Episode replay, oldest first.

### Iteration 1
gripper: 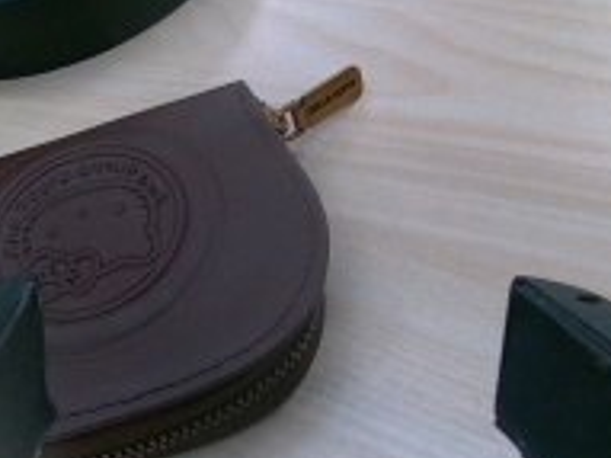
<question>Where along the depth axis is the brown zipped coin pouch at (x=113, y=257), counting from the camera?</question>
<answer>14.9 cm</answer>
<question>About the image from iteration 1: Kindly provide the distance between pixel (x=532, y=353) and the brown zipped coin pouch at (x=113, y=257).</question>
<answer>9.1 cm</answer>

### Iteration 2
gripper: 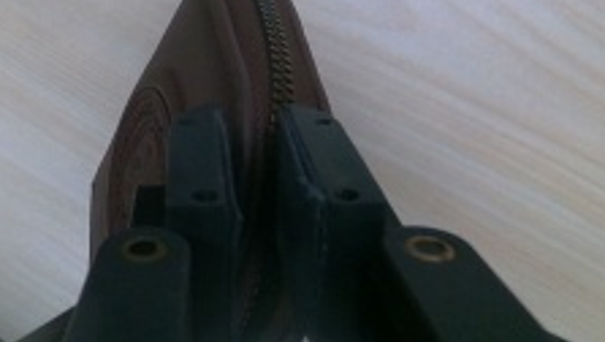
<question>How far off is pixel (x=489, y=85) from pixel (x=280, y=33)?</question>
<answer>10.1 cm</answer>
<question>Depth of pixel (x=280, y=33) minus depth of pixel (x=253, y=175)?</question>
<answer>4.1 cm</answer>

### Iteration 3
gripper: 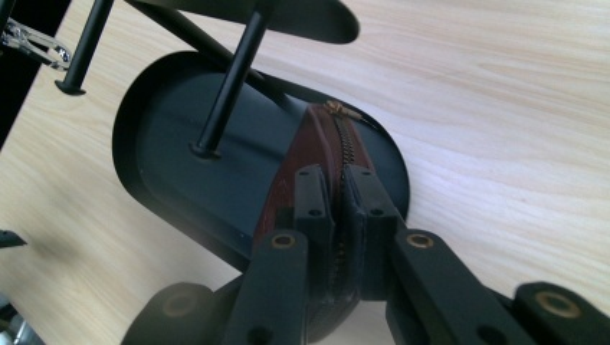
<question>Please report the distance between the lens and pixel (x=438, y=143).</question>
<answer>23.4 cm</answer>
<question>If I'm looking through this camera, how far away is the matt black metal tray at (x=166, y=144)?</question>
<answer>32.5 cm</answer>
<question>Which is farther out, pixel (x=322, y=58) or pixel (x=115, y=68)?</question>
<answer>pixel (x=115, y=68)</answer>

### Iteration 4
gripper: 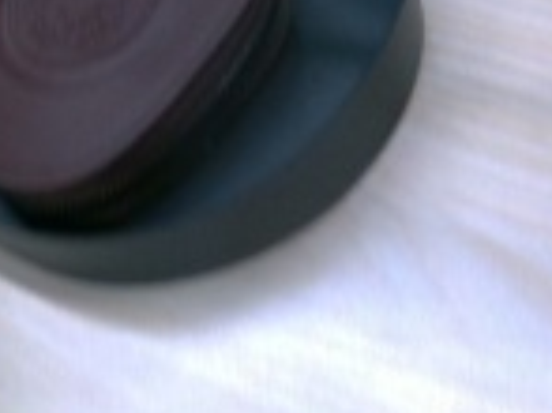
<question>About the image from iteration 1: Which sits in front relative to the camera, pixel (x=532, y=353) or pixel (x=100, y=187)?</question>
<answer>pixel (x=532, y=353)</answer>
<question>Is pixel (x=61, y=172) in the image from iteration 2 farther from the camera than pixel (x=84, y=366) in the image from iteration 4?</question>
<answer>yes</answer>
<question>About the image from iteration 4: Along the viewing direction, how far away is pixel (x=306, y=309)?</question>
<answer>19.8 cm</answer>
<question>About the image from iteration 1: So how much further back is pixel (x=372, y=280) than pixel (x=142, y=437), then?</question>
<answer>3.7 cm</answer>
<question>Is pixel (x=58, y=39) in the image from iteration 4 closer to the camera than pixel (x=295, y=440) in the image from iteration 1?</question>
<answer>no</answer>
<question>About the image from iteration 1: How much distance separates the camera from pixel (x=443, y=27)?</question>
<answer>21.7 cm</answer>
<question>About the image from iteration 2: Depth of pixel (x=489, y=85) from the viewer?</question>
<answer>23.3 cm</answer>
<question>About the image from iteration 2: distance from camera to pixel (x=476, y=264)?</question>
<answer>7.5 cm</answer>
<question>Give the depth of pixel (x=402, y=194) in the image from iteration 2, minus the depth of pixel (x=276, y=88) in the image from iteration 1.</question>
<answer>3.3 cm</answer>
